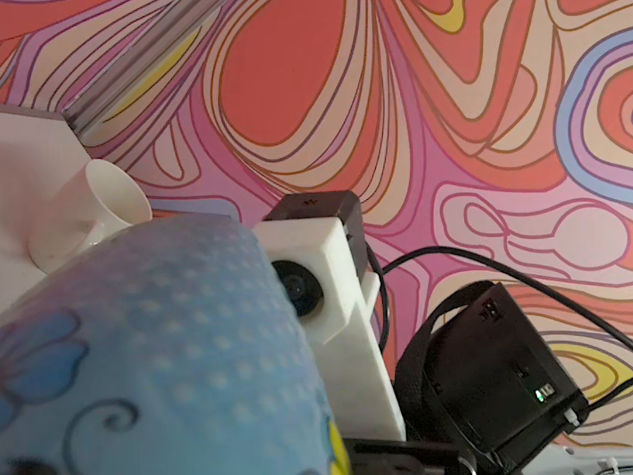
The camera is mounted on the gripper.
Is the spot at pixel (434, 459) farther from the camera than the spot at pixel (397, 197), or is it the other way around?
The spot at pixel (397, 197)
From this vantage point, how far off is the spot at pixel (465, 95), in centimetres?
69 cm
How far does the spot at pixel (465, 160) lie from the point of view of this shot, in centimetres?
70 cm
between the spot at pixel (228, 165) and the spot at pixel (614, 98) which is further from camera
The spot at pixel (228, 165)
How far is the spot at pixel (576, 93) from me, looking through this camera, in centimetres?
66 cm
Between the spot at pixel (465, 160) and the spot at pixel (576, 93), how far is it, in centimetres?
17 cm
